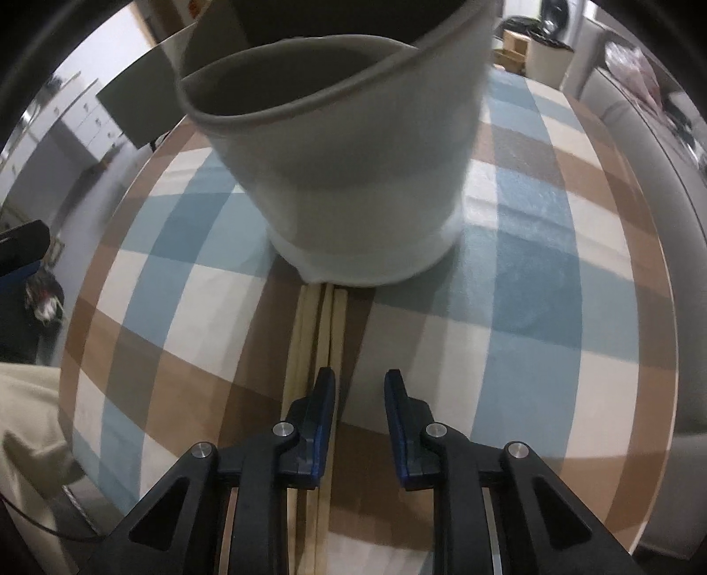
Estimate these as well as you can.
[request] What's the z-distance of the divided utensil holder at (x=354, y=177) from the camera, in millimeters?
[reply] roughly 69 millimeters
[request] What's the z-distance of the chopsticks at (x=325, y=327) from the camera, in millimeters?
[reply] roughly 132 millimeters
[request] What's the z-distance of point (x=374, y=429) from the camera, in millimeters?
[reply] roughly 118 millimeters
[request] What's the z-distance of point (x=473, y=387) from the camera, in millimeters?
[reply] roughly 119 millimeters
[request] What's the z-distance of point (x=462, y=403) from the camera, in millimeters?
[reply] roughly 117 millimeters
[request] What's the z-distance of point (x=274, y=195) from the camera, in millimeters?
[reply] roughly 81 millimeters
